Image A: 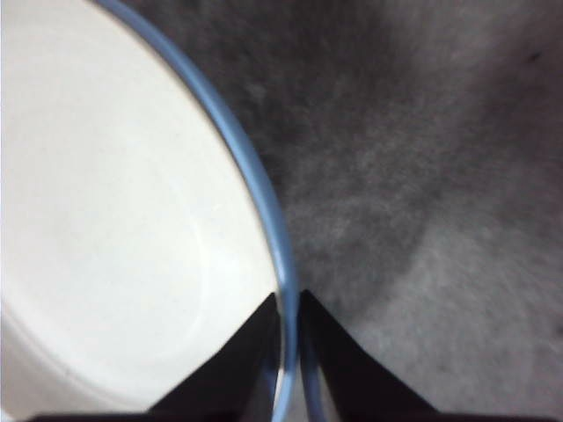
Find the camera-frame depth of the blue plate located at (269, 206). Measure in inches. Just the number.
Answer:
4.2
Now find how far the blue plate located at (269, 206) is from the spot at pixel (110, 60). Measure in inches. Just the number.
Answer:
2.9
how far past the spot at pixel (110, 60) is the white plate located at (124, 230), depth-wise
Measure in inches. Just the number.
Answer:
1.2
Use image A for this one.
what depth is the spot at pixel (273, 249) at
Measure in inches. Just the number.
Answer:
4.2
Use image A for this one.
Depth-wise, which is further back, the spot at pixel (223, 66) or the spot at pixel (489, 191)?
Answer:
spot at pixel (223, 66)
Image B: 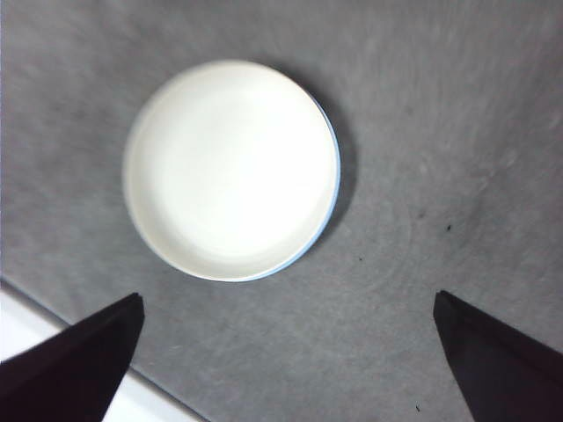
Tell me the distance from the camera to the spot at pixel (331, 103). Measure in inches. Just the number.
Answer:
14.9
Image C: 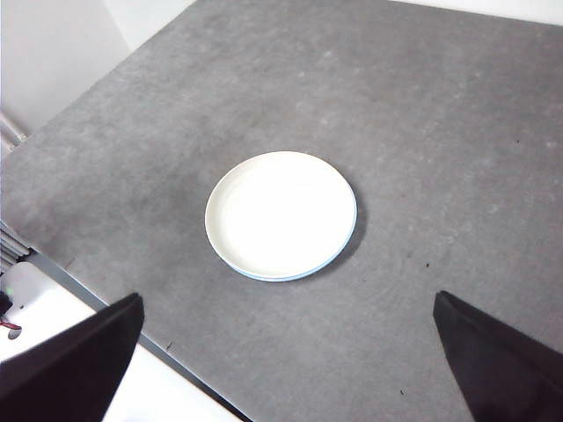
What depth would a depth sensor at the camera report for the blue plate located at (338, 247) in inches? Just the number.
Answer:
19.6
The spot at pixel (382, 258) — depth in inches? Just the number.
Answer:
19.6
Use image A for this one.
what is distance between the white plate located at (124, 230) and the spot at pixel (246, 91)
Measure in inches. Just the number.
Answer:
3.0
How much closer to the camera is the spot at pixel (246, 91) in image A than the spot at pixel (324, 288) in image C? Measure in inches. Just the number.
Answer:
12.7
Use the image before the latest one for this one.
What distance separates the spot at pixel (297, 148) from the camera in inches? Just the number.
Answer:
14.5
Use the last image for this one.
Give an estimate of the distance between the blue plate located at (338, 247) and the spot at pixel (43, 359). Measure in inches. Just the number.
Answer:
16.9
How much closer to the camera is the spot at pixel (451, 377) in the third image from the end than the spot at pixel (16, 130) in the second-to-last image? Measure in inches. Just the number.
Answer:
12.9
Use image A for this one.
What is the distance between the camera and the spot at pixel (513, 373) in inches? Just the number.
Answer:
5.9
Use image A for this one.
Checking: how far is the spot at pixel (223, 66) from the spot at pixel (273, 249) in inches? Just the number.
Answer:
3.9
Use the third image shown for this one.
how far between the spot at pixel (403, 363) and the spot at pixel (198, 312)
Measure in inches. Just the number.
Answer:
10.0
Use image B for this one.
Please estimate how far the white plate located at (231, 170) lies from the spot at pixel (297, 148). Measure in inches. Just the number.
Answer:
2.8
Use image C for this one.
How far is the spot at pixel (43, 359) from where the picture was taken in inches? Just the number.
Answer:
3.3
